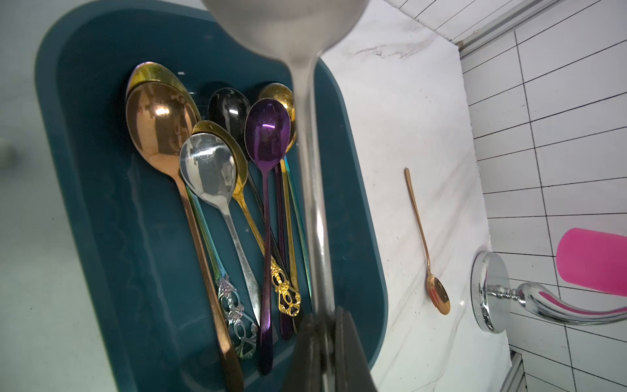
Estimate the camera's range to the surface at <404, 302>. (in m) ~0.308 metres
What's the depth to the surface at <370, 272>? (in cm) ~18.5 centimetres
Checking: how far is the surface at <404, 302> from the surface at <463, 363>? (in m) ~0.206 metres
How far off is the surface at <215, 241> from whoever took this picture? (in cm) ~16.8 centimetres
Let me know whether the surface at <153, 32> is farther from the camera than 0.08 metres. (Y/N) Y
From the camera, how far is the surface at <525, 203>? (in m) ~0.493 metres
